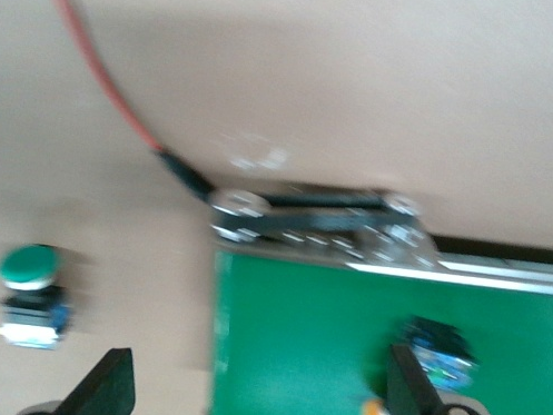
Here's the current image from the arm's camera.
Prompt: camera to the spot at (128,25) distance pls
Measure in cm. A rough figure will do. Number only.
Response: 26

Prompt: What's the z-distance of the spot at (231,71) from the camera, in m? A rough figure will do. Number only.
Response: 0.27

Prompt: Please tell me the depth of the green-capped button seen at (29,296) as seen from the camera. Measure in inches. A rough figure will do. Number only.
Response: 13

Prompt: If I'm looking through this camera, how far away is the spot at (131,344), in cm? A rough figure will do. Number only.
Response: 38

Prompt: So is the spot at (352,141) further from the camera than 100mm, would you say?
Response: yep

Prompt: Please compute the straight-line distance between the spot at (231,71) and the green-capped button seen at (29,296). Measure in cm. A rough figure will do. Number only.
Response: 22

